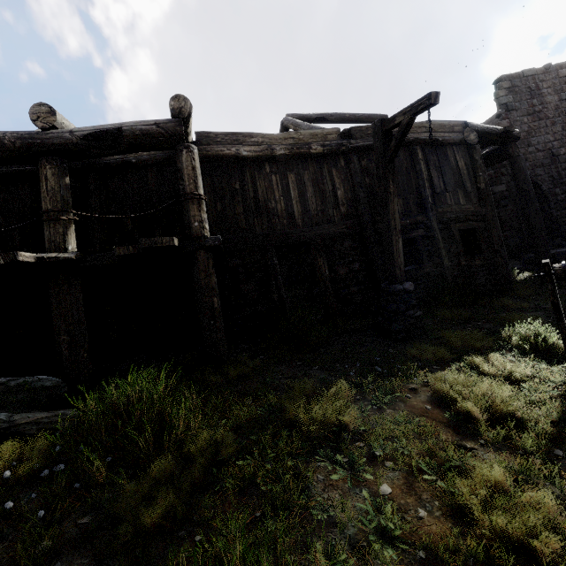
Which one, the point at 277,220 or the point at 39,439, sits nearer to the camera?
the point at 39,439

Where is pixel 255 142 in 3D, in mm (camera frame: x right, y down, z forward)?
(-789, -3970, 8016)

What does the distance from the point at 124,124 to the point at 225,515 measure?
19.7ft

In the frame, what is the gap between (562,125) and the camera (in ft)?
50.6

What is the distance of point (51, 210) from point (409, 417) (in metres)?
6.28

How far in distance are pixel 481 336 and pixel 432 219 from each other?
4766 millimetres

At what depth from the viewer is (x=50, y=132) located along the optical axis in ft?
15.9

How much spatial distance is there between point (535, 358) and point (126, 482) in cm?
642

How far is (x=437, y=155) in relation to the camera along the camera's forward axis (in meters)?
9.48

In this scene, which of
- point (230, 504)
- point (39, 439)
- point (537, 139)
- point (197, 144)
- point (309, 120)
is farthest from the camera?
point (537, 139)

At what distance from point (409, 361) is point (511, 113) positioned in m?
17.9

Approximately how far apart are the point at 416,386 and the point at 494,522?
2338mm

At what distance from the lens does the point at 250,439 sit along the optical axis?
3.34m

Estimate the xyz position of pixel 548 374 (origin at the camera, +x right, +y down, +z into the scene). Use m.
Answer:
(4.01, 1.38, 4.27)

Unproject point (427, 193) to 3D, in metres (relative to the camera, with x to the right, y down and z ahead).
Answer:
(4.68, -2.91, 9.16)

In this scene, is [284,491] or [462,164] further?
[462,164]

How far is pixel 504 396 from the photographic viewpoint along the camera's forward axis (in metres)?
3.60

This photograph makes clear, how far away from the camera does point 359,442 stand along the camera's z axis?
3.13 m

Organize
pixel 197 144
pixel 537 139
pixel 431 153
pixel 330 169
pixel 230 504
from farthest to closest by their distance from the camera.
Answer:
pixel 537 139 > pixel 431 153 > pixel 330 169 > pixel 197 144 > pixel 230 504

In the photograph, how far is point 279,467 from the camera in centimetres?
280

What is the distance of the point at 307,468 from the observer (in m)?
2.83

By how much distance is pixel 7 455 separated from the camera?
3.01 metres
